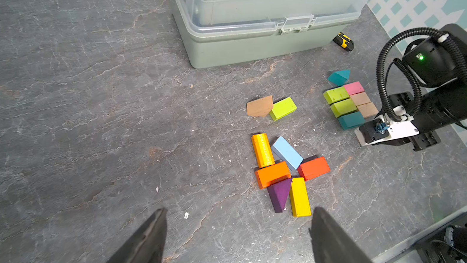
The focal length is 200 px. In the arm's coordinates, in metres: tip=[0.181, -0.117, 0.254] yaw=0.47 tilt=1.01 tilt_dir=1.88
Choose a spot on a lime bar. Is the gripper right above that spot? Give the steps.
Lime bar: pixel (282, 108)
Going straight down, the gripper lands at: (200, 230)
Offset right in the picture ≈ 0.152 m
Offset up in the picture ≈ 0.210 m
Picture right, in the arm's axes = (cos(yaw), sin(yaw)) = (cos(0.47), sin(0.47)) = (0.892, 0.453)
Picture up, in the arm's axes = (-sin(yaw), cos(yaw)) = (-0.453, 0.892)
Move = offset right × picture right + offset up × picture up = 0.152 × (0.892, 0.453) + 0.210 × (-0.453, 0.892) = (0.040, 0.256) m
Target = tip + move = (0.181, -0.117) + (0.040, 0.256) = (0.221, 0.139) m
Distance to move = √(0.040² + 0.256²) = 0.259 m
Lined up (within 0.02 m)? 0.259 ≥ 0.02, so no
